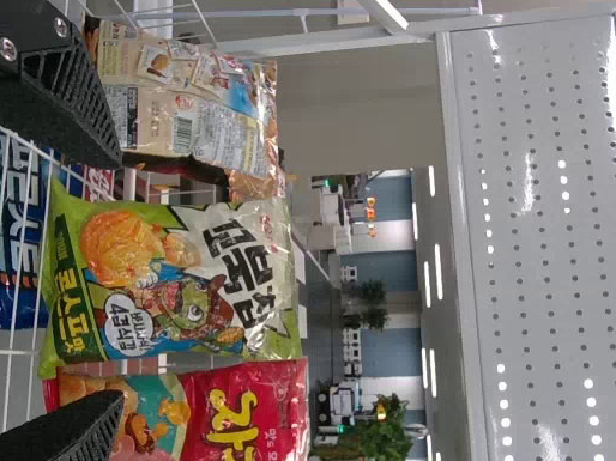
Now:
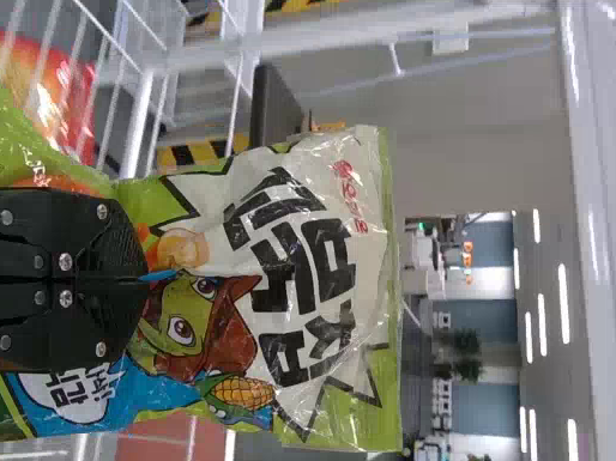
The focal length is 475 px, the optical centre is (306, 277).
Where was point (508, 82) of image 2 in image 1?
[405, 54]
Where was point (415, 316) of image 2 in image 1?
[324, 271]
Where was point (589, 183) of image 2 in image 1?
[455, 159]
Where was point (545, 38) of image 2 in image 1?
[434, 17]
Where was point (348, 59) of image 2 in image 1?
[261, 27]
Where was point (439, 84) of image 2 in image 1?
[345, 54]
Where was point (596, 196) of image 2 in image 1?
[459, 167]
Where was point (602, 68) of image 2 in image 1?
[462, 86]
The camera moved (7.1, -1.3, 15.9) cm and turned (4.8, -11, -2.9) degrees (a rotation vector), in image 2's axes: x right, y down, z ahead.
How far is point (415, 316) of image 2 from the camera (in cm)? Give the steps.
Match in image 1: (324, 271)
Lens distortion: small
Corrected for the turn = (324, 271) rotated by (-4.8, 11, 2.9) degrees = (417, 315)
Parallax in x = 417 - 415 = 2 px, too small to triangulate
Depth ≈ 788.5 cm
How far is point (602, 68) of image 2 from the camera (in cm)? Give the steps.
Match in image 1: (462, 86)
Lens distortion: small
Corrected for the turn = (462, 86) rotated by (-4.8, 11, 2.9) degrees = (574, 127)
Parallax in y = 127 - 68 = 59 px
Pixels from centre = 127 - 277 = -150 px
Depth = (focal length * move down - pixels from centre * move ahead) / parallax = (475 * (-1.3) - (-150) * 15.9) / 59 = (-617.5 - (-2385)) / 59 = 1767.5 / 59 = 30.0 cm
